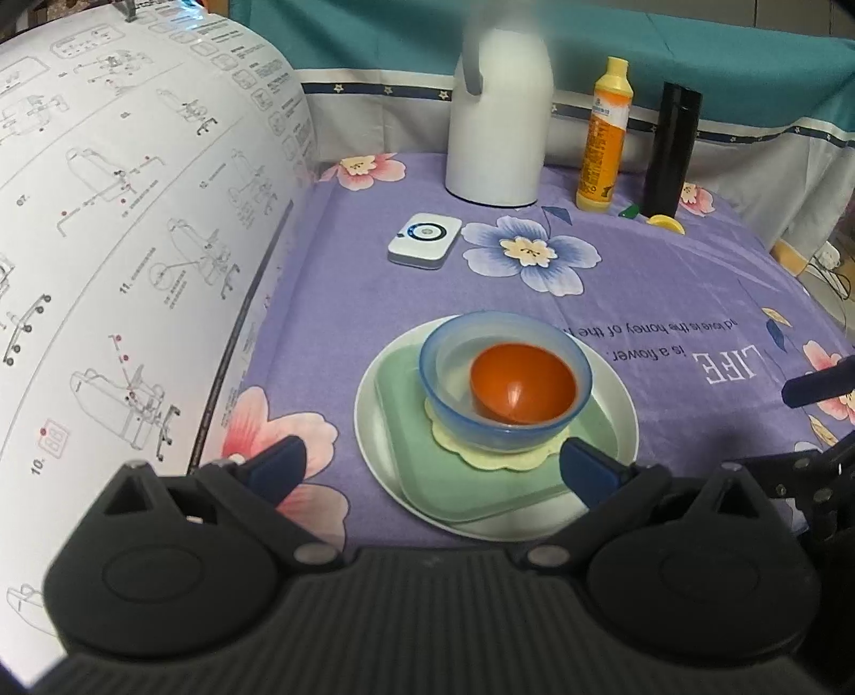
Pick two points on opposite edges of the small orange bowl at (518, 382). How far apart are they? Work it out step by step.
Real size ≈ 6.5 cm
Edges: (469, 383), (576, 383)
Size in pixels = 576 - 469 = 107 px
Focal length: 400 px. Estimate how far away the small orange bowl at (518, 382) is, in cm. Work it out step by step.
Depth = focal length · real size / size in pixels = 400 · 6.5 / 107 = 24.3 cm
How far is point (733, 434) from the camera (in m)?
0.25
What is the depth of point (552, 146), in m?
0.61
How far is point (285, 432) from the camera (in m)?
0.25
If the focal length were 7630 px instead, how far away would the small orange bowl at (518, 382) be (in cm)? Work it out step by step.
Depth = focal length · real size / size in pixels = 7630 · 6.5 / 107 = 463.5 cm
